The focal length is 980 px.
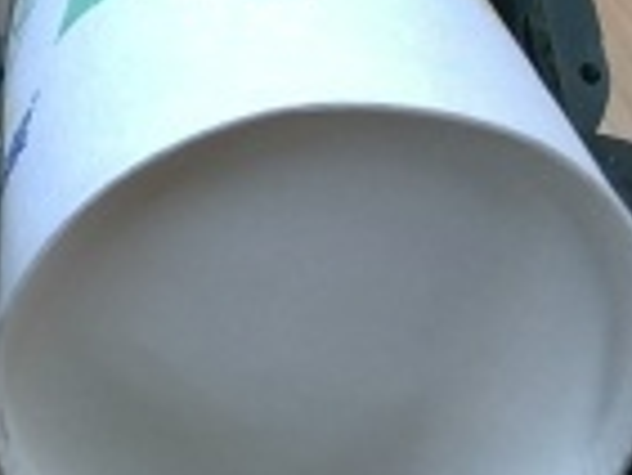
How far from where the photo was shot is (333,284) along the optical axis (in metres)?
0.076

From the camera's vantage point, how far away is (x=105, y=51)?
79 millimetres

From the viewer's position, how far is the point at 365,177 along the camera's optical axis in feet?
0.238

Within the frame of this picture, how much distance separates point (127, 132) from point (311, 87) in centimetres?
1.4

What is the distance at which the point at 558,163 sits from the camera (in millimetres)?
73

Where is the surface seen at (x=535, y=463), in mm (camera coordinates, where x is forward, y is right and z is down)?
(86, 18, 19)

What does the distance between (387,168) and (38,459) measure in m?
0.037

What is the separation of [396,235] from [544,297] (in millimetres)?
13

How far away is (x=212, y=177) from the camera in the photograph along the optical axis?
0.232ft

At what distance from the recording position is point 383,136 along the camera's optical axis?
0.071 m

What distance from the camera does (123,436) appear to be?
0.079m

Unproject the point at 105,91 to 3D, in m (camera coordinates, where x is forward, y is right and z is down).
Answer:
(0.076, -0.017, -0.012)

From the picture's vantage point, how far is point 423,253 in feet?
0.250

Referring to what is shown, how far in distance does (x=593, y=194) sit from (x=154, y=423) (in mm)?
38

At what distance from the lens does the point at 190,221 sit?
0.072 m

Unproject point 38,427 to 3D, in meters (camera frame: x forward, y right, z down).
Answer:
(0.078, -0.022, 0.015)
